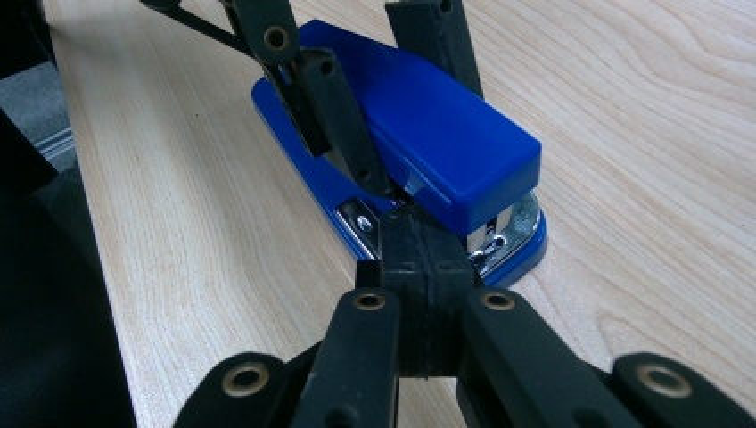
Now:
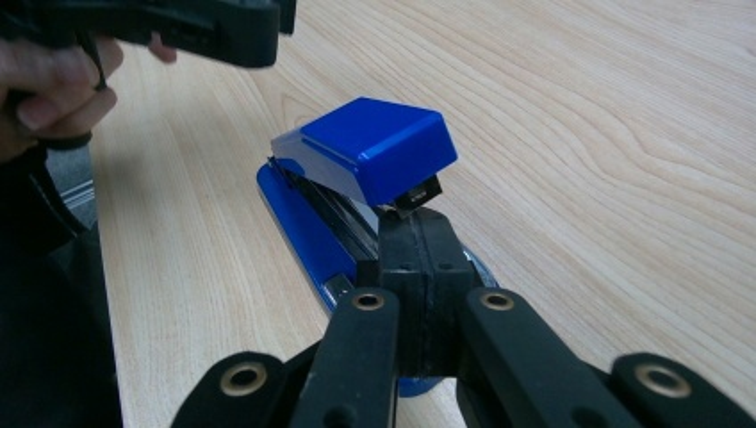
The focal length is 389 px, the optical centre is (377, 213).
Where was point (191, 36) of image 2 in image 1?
moved
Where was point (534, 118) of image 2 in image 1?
[570, 17]
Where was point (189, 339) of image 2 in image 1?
[188, 269]
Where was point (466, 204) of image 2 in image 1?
hidden
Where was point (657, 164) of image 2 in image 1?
[719, 65]
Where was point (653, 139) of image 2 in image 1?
[715, 36]
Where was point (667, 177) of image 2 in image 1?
[732, 78]
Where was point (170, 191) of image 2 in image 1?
[154, 111]
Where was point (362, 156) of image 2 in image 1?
moved
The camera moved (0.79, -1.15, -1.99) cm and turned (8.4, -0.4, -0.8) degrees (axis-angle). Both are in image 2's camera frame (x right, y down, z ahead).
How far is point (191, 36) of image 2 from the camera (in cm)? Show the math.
In image 1: it moved, so can't triangulate
Depth by eye ≈ 13.4 cm
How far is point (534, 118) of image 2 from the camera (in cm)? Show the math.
In image 1: (570, 17)
Lens distortion: small
With the camera's turn undone = (570, 17) rotated by (-8.4, 0.4, 0.8) degrees = (564, 86)
Disparity in y = 86 − 118 = -32 px
Pixels from centre = 86 − 213 = -127 px
Depth = (focal length × move down − pixels from centre × move ahead) / disparity = (389 × (-1.15) − (-127) × (-1.99)) / (-32) = (-447.35 − 252.73) / (-32) = -700.08 / (-32) = 21.9 cm
